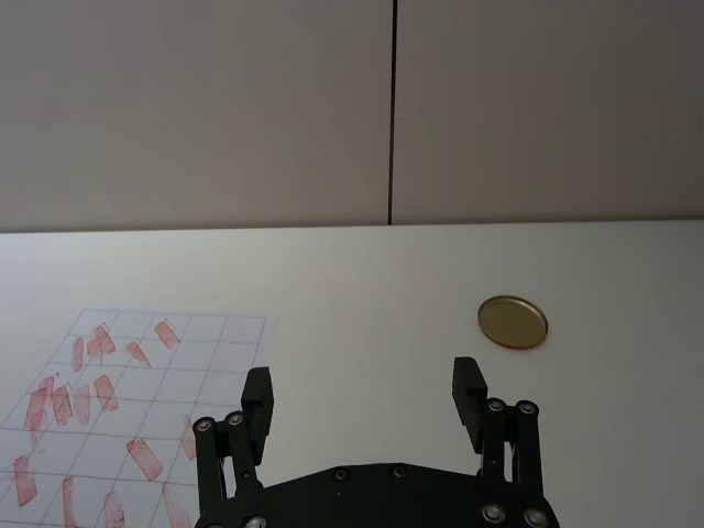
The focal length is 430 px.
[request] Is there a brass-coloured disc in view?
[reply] Yes.
